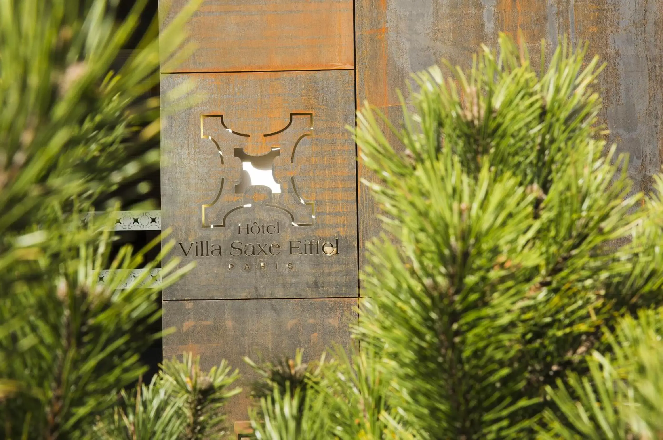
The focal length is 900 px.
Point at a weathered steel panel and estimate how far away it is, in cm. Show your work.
Location: (272, 209)
Edge pixels: (254, 74), (270, 297)
Size in the image = √((270 - 254)² + (297 - 74)²) = 224 px
Actual size ≈ 66.0 cm
Depth = focal length × actual size / size in the image = 900 × 66.0 / 224 = 265.2 cm
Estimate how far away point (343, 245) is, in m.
2.628
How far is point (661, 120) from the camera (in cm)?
260.7
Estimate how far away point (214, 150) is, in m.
2.655
